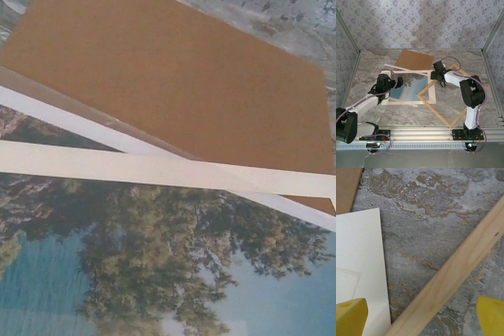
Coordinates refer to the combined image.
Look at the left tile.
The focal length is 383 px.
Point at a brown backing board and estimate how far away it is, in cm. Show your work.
Pixel: (170, 71)
Endpoints: (23, 15), (330, 136)
Span in the image = sqrt((330 - 23)**2 + (136 - 15)**2) = 330 px
Real span ~ 30.6 cm
Depth = focal length * real span / span in the image = 383 * 30.6 / 330 = 35.5 cm
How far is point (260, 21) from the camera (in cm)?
44.3
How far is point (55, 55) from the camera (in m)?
0.306
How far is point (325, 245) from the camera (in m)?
0.299
